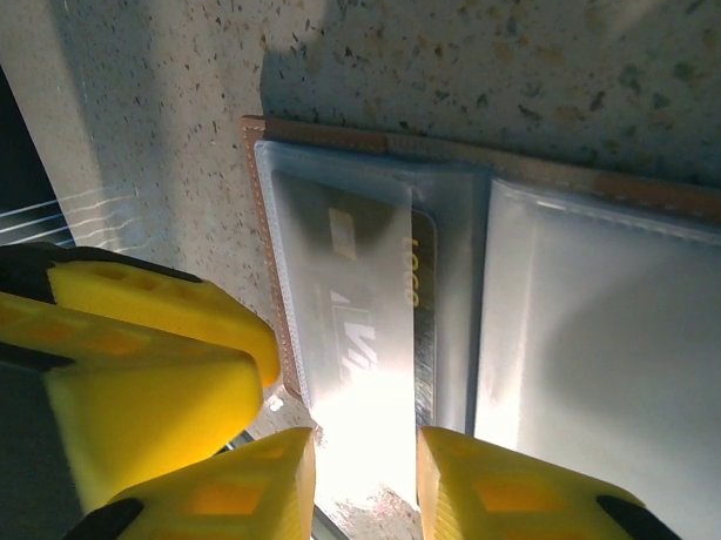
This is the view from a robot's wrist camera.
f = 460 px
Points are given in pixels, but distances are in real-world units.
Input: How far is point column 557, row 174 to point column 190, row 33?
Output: 0.127 m
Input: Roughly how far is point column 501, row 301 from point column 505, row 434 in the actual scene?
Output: 0.031 m
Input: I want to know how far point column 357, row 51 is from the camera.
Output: 0.096 m
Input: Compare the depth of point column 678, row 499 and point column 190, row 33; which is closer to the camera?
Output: point column 678, row 499
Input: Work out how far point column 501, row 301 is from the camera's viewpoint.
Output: 0.085 m
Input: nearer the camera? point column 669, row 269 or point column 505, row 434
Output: point column 669, row 269
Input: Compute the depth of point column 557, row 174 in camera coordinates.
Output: 0.073 m
